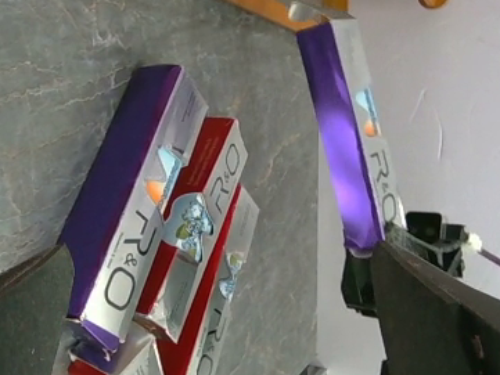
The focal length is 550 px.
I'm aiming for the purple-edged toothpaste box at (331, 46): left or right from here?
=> Hmm, right.
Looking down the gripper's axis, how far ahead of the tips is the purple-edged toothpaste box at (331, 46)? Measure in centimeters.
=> About 27.6cm along the axis.
